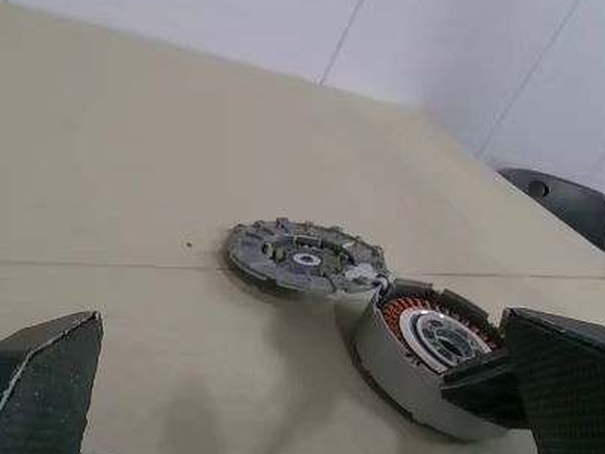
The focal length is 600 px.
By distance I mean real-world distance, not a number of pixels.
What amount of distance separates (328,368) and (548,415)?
192 mm

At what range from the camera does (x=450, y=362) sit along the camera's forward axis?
0.287 m

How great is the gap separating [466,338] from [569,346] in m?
0.243

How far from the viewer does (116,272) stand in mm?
265

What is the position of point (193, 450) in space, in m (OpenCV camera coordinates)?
(-0.038, 0.079, 0.203)

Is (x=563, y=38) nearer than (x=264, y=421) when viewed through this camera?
No

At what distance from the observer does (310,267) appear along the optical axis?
0.324 metres

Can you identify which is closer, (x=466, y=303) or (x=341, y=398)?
(x=341, y=398)

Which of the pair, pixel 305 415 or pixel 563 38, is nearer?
pixel 305 415

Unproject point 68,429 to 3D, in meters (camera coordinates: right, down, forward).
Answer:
(-0.034, 0.029, 0.082)

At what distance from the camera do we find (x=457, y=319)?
0.332 meters

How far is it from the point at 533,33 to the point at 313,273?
720 mm

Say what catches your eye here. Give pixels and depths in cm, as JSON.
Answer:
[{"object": "housing", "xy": [421, 352], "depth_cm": 28.2}]

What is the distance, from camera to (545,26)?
89.3 centimetres

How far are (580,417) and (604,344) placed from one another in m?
0.012

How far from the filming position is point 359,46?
78.9 centimetres

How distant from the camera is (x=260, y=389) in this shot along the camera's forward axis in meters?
0.244

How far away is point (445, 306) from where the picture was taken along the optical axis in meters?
0.337
